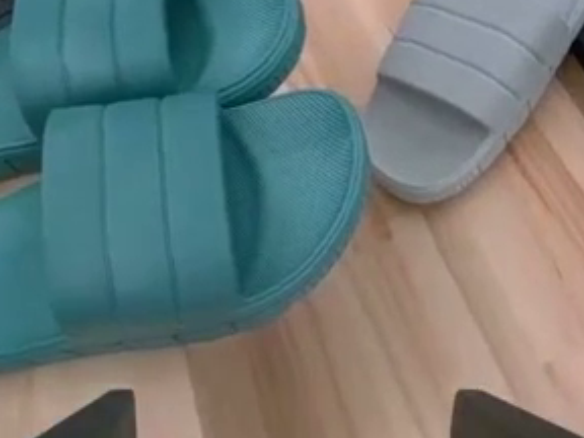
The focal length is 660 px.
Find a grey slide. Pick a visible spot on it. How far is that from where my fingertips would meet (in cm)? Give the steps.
Where the fingertips would meet: pixel (304, 412), depth ~ 10.9 cm
Grey slide: pixel (497, 13), depth ~ 39.9 cm
Ahead = object depth - fingertip depth = 39.9 - 10.9 = 29.0 cm
Right of the fingertips ~ 14.6 cm
Down from the fingertips ~ -19.3 cm
Straight-line distance = sqrt(ahead**2 + right**2 + down**2) = sqrt(29.0**2 + 14.6**2 + (-19.3)**2) = 37.8 cm
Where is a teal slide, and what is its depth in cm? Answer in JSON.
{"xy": [140, 23], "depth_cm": 29.2}
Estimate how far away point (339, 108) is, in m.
0.275
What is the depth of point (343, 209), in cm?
26.3
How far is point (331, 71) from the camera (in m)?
0.503
